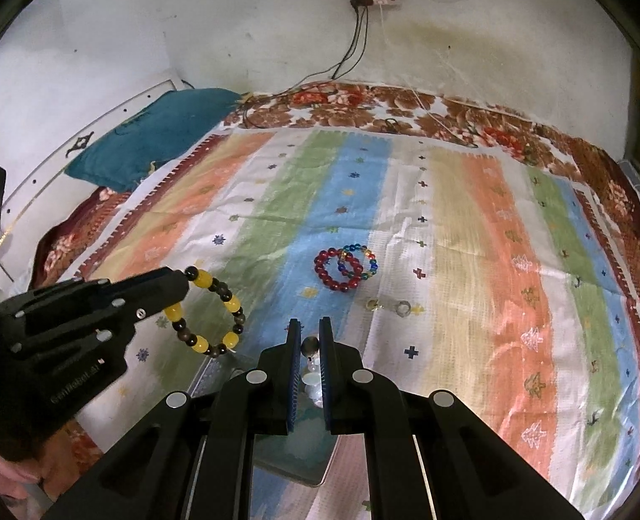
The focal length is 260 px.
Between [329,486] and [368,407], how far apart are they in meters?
0.203

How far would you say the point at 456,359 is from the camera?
0.257 m

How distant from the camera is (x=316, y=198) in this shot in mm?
481

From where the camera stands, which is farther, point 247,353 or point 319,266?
point 319,266

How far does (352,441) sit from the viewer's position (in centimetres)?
21.0

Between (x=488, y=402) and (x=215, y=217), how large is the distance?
1.746ft

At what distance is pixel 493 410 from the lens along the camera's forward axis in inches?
8.22

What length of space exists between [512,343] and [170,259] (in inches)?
21.64

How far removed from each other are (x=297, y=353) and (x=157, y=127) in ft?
2.980

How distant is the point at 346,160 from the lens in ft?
1.843

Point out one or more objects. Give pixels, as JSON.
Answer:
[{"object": "multicoloured bracelet", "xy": [363, 260]}, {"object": "red bracelet", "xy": [338, 271]}]

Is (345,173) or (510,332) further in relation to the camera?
(345,173)

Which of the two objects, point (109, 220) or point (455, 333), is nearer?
point (455, 333)

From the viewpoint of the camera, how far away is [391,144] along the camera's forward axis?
23.86 inches

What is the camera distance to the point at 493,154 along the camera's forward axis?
0.562 m

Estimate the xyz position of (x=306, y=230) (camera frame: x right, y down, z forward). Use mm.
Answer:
(-22, -49, 424)

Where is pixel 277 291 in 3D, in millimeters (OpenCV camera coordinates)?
(-58, 43, 350)

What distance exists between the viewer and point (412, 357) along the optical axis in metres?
0.266
